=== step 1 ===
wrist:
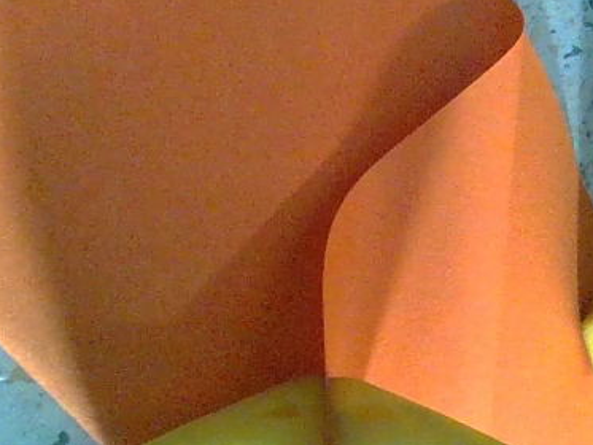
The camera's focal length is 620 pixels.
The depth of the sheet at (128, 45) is 8.1 cm.
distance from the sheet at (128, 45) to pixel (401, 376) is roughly 6.6 cm
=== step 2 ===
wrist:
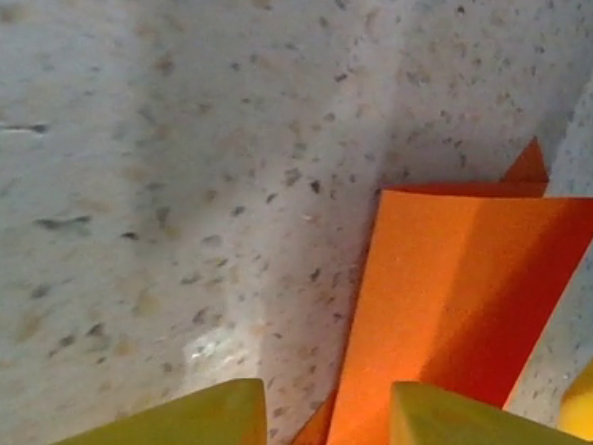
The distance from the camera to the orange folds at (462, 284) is 13.6 cm.
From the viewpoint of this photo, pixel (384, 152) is 11.5 cm away.
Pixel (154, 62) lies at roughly 8.3 cm from the camera.
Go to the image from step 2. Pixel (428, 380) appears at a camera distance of 14.2 cm.
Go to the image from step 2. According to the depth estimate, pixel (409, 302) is 12.9 cm from the camera.
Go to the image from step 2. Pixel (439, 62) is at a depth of 11.9 cm.
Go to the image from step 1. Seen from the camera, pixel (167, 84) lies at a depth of 8.4 cm.
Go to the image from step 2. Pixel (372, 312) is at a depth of 12.4 cm.
